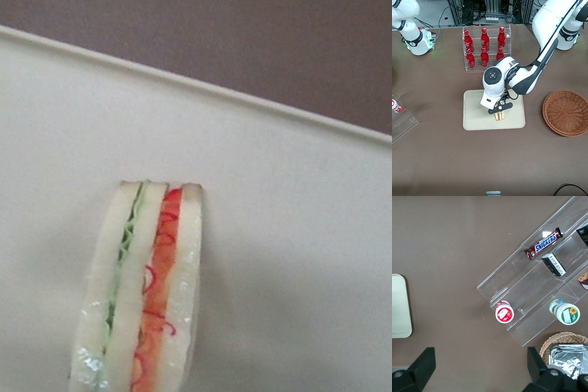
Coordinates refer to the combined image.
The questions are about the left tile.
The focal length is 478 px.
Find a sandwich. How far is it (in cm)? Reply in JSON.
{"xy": [134, 335], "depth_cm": 21.1}
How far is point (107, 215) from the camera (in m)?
0.240
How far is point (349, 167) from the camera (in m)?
0.253
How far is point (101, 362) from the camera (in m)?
0.209
